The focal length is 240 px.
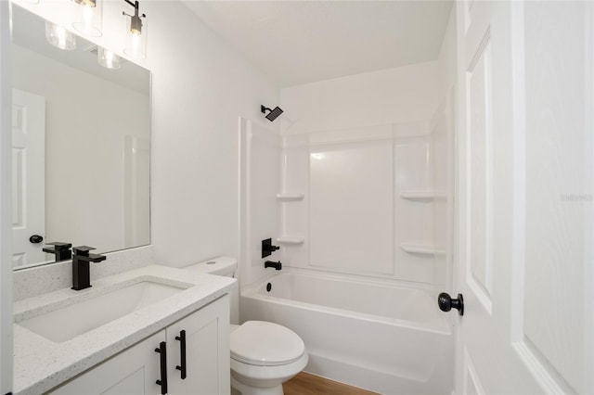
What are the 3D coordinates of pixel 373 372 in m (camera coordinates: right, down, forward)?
(0.51, 1.16, 1.60)

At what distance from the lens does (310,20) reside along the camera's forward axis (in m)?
1.63

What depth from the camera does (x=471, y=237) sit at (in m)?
0.71

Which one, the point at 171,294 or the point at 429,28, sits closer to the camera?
the point at 171,294

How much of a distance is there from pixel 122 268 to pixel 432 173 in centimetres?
231

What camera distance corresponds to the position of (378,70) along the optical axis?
230 cm

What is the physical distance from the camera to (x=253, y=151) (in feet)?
7.13

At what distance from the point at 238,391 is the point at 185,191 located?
1.29 m

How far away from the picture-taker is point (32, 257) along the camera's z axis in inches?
35.0

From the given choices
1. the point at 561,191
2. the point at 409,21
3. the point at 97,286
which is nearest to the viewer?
the point at 561,191

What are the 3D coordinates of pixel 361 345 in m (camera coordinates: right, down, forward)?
(0.44, 1.00, 1.62)

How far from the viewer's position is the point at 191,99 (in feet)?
5.18

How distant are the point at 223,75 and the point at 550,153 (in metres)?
2.00

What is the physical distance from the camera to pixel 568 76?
31 centimetres

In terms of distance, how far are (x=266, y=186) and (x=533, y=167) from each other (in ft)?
6.98

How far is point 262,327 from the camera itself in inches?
60.4

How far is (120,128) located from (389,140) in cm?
205

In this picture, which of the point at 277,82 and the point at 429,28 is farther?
the point at 277,82

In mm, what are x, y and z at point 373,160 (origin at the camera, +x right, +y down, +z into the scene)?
(739, -354, 2314)

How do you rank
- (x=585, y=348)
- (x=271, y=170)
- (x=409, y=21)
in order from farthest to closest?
1. (x=271, y=170)
2. (x=409, y=21)
3. (x=585, y=348)

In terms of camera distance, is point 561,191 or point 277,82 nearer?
point 561,191

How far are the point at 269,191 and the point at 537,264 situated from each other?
2.19 metres

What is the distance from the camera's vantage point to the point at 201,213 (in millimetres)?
1656
